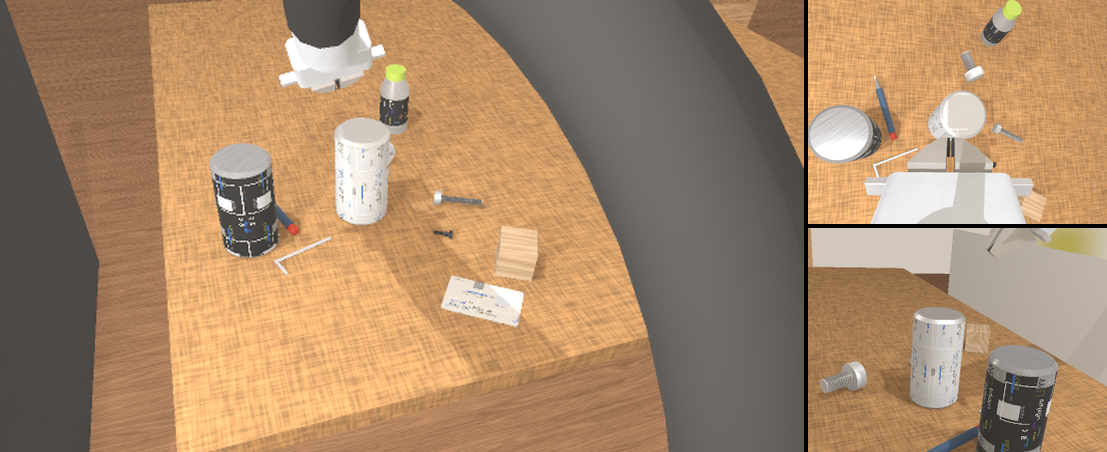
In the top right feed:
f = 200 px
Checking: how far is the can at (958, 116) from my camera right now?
0.260 metres

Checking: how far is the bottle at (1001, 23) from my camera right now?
0.365 metres

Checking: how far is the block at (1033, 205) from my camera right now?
0.351 metres

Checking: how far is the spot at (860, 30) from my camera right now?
0.367 metres

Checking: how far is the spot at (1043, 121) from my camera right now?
0.439 metres

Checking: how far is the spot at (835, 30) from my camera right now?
0.355 metres

